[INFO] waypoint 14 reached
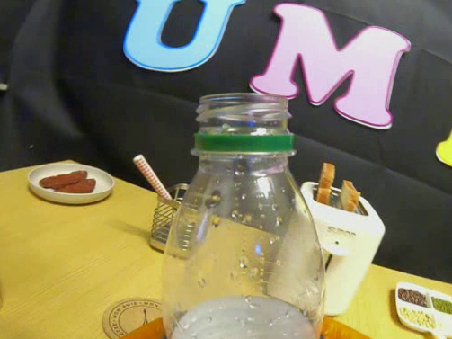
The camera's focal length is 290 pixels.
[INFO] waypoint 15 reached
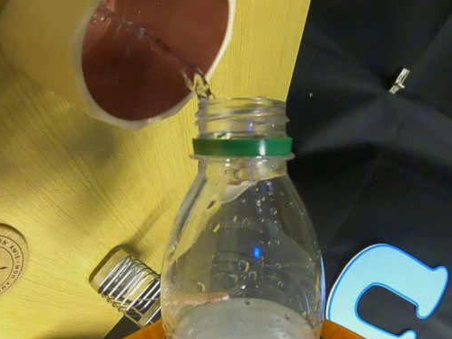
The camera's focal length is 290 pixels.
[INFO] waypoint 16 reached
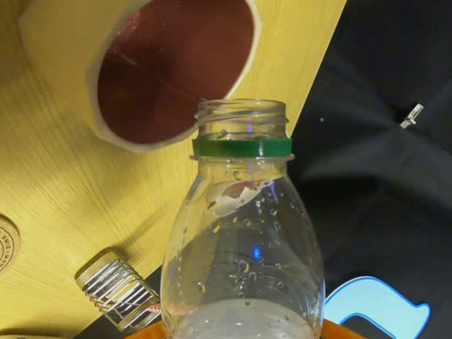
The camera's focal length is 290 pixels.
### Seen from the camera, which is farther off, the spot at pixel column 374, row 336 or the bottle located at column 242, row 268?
the spot at pixel column 374, row 336

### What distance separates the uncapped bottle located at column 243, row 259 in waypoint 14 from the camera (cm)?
about 8.6 cm

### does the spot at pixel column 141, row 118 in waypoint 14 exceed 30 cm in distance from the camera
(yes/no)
yes

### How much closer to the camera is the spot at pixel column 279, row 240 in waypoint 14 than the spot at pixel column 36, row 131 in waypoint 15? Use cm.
11.6 cm

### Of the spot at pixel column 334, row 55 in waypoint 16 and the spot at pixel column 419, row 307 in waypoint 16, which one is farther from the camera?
the spot at pixel column 334, row 55 in waypoint 16

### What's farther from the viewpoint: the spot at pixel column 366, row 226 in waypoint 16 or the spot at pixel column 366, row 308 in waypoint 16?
the spot at pixel column 366, row 226 in waypoint 16

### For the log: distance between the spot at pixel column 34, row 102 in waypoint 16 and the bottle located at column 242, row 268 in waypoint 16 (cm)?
about 20.6 cm

